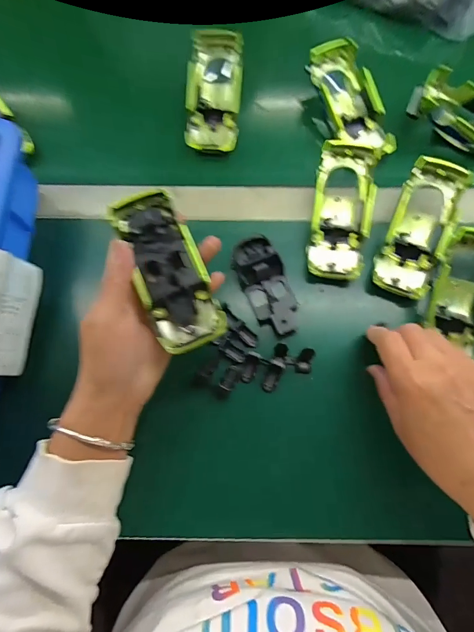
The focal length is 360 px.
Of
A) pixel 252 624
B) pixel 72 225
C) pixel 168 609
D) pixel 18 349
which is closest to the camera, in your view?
pixel 252 624

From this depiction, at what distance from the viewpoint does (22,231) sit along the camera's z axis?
0.352 meters

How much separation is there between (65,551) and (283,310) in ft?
0.838

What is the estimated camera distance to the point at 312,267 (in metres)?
0.357

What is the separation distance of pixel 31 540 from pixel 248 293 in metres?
0.257

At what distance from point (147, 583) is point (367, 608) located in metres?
0.213

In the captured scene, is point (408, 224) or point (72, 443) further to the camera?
point (408, 224)

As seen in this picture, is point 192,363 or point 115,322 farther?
point 192,363

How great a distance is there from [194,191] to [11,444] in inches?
12.04

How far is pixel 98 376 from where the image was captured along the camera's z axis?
0.262 m

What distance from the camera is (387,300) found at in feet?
1.209

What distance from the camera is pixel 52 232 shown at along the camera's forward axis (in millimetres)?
387

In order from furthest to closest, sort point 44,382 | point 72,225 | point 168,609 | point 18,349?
point 72,225, point 44,382, point 18,349, point 168,609

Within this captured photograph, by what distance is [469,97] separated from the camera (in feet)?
1.327

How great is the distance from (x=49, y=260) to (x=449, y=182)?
0.415 metres

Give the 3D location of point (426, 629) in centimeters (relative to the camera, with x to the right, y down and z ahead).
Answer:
(16.4, 27.1, 31.3)

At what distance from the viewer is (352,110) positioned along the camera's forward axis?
42.4 cm

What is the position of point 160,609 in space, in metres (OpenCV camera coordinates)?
(-0.061, 0.237, 0.292)

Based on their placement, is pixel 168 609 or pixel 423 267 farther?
pixel 423 267

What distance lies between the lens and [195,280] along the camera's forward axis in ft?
0.930

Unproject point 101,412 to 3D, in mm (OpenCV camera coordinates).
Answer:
(-100, 71, 267)

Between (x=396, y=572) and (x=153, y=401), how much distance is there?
29.3 centimetres

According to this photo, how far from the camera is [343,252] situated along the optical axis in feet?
1.209
